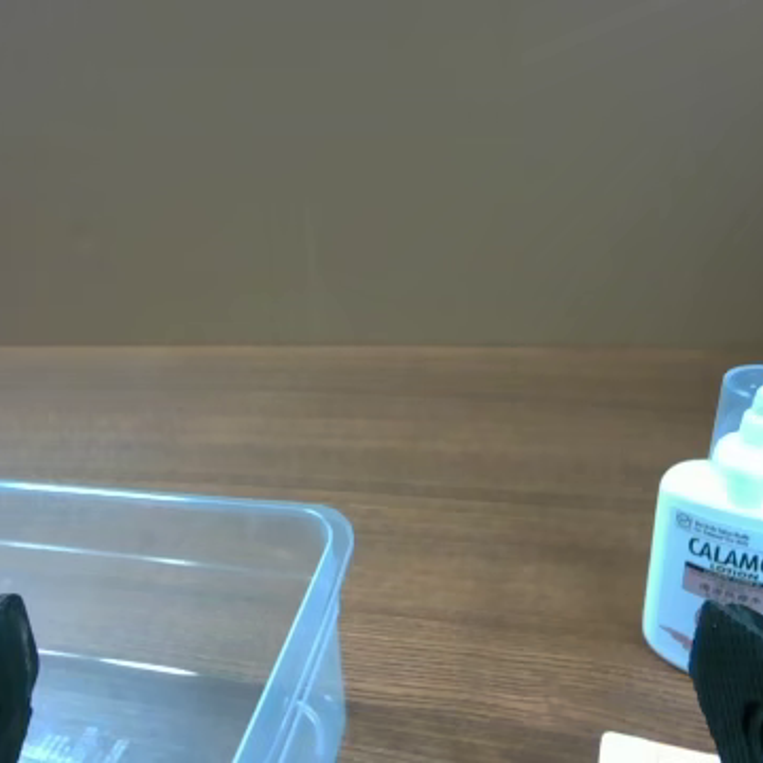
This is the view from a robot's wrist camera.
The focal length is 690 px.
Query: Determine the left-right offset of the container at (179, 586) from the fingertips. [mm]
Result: 90 millimeters to the left.
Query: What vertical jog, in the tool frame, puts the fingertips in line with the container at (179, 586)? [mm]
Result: 137 millimeters down.
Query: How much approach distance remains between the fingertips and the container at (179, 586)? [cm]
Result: ~16.4 centimeters.
